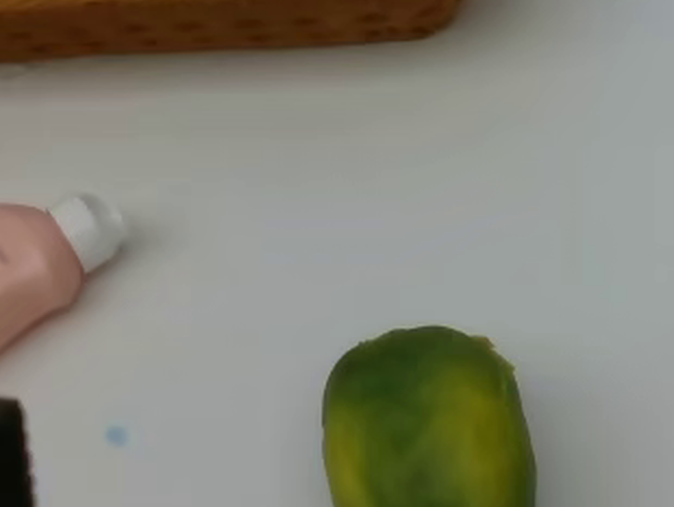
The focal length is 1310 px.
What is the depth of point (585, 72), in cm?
53.6
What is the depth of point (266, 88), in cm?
54.9
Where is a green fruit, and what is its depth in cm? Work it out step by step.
Pixel: (433, 466)
Opposite edges: (329, 489), (532, 451)
Apparent span = √((532 − 329)² + (489 − 451)²) = 207 px
Actual span ≈ 5.8 cm
Distance from the camera = focal length × actual span / apparent span = 1310 × 5.8 / 207 = 36.7 cm
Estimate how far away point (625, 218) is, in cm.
48.0
